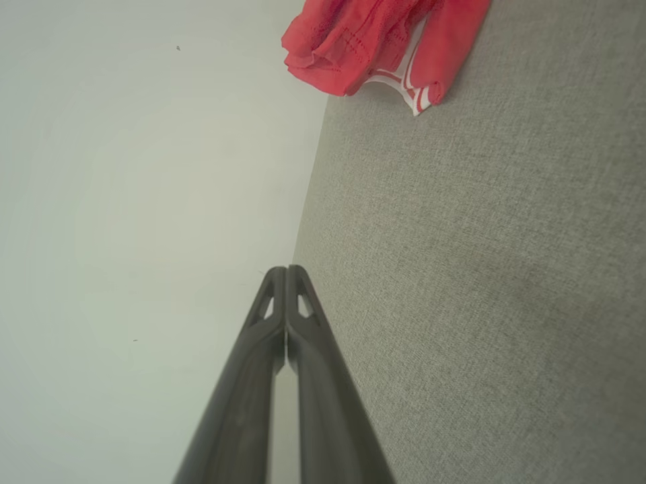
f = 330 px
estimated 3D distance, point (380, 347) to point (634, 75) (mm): 189
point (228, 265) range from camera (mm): 637
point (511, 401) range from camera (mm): 149
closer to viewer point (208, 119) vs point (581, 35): point (581, 35)
